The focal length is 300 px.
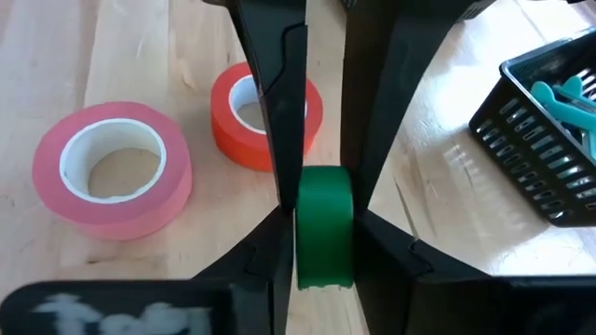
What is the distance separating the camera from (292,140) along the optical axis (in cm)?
8.5

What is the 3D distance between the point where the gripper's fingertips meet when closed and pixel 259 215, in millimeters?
59

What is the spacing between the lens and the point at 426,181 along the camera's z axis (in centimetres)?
19.2

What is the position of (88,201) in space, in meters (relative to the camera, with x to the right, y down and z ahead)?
(-0.085, 0.014, 0.122)

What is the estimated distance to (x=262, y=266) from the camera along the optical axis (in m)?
0.06

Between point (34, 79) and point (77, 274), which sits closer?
point (77, 274)

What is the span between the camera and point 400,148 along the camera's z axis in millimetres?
201

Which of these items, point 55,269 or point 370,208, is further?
point 370,208

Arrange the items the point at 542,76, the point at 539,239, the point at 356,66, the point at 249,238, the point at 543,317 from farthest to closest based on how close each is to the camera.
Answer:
1. the point at 542,76
2. the point at 539,239
3. the point at 356,66
4. the point at 249,238
5. the point at 543,317

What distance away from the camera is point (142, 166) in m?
0.16

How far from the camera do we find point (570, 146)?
15.9 cm

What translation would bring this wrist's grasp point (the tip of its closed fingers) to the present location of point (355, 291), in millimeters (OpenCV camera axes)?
(19, 44, 42)

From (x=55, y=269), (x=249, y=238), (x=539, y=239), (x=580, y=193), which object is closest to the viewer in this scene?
(x=249, y=238)

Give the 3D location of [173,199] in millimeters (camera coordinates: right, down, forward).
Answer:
(-56, 15, 138)

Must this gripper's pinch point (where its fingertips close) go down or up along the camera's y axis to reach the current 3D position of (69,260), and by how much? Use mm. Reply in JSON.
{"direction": "down", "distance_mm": 22}

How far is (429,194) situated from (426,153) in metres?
0.03

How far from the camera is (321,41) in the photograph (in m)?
0.23

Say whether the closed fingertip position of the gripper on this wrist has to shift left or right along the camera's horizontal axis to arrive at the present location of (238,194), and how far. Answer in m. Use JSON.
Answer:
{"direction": "left", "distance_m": 0.041}

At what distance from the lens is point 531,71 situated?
0.662ft

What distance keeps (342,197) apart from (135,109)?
113 millimetres

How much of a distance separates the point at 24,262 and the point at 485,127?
26.2 cm

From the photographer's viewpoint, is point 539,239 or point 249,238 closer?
point 249,238

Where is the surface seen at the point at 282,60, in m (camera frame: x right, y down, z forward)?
(-0.003, -0.027, 0.077)

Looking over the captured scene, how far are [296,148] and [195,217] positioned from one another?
0.09 metres

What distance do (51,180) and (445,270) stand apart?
14.5cm

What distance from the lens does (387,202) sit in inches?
7.07

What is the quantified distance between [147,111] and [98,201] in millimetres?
48
